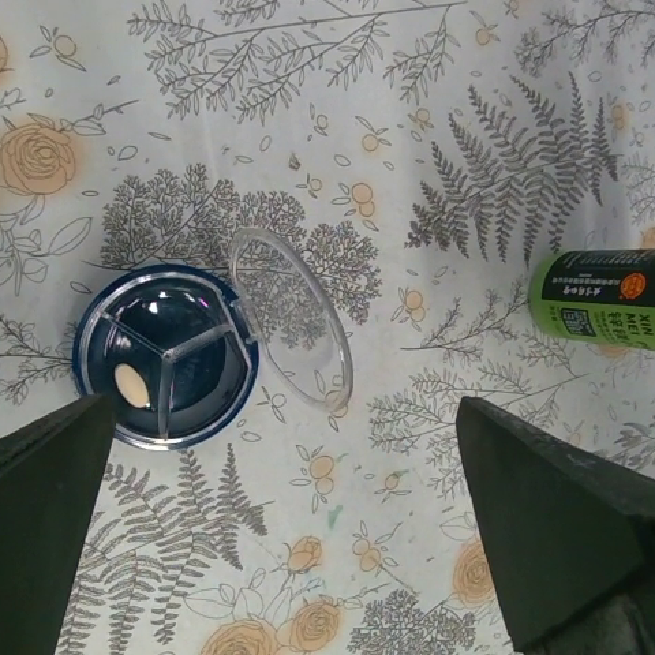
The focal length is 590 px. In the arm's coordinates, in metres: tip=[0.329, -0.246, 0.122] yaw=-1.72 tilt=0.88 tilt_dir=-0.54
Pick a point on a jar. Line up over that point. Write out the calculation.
Jar: at (167, 358)
Spot straight below the gripper: (181, 360)
Error right in the image ≈ -0.006 m
Error up in the image ≈ 0.001 m
Image right, in the arm's axes = (cos(yaw), sin(yaw)) = (cos(-1.72), sin(-1.72)) = (-0.149, -0.989)
Image up, in the arm's axes = (-sin(yaw), cos(yaw)) = (0.989, -0.149)
Move = error right * image right + error up * image up = -0.006 * (-0.149, -0.989) + 0.001 * (0.989, -0.149) = (0.002, 0.006) m
Goal = tip + move = (0.329, -0.246) + (0.002, 0.006) = (0.331, -0.240) m
Distance to move = sqrt(0.002^2 + 0.006^2) = 0.006 m
Lined up to begin with (within 0.02 m)? 0.006 < 0.02, so yes
